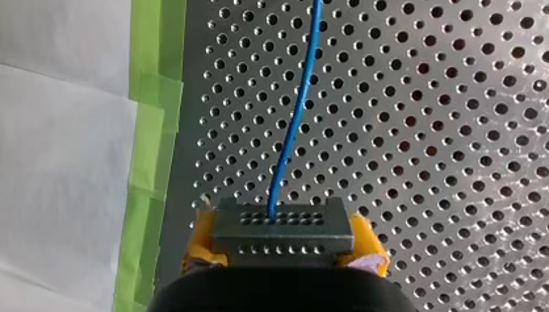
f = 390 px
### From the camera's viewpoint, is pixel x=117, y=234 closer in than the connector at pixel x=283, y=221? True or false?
False

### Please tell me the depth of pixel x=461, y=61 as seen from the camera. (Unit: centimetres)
Somewhere near 29 cm.

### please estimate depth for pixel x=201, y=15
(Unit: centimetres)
I'd say 33 cm.

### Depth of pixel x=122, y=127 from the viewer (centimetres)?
Approximately 37 cm.

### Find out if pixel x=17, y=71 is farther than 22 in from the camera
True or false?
False

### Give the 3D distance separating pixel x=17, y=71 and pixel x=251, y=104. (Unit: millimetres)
That's roughly 237 mm.

